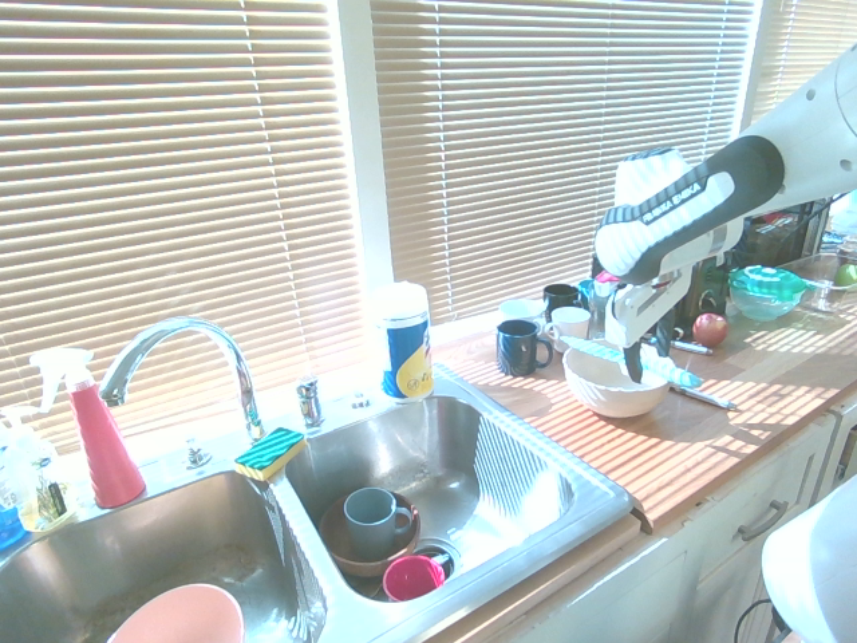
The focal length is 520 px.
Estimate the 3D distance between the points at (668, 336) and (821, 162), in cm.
46.3
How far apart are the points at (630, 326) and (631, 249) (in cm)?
17.8
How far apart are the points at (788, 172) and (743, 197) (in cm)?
3.6
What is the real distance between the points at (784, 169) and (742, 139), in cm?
4.4
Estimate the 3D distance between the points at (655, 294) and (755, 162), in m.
0.347
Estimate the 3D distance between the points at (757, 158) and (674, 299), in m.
0.398
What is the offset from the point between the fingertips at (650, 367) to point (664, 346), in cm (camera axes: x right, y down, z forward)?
2.8, -3.5, 0.8
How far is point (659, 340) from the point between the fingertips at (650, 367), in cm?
4.9
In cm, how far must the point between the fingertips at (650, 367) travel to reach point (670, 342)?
5.3
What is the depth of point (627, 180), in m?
0.687
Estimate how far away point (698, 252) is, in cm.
61.4
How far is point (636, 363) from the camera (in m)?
0.801
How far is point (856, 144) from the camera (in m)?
0.396
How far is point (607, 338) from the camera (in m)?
0.760
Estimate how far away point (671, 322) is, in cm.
84.2
